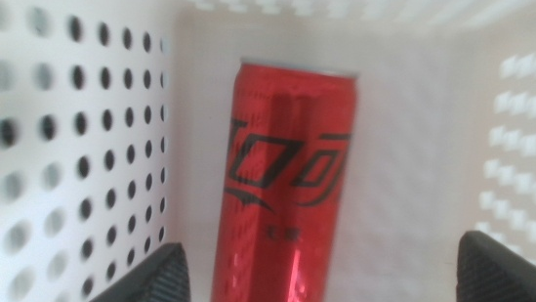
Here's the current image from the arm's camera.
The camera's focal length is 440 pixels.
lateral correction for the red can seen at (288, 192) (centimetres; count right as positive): -1.4
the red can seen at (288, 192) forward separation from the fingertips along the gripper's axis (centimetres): 7.3
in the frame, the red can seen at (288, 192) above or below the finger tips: above
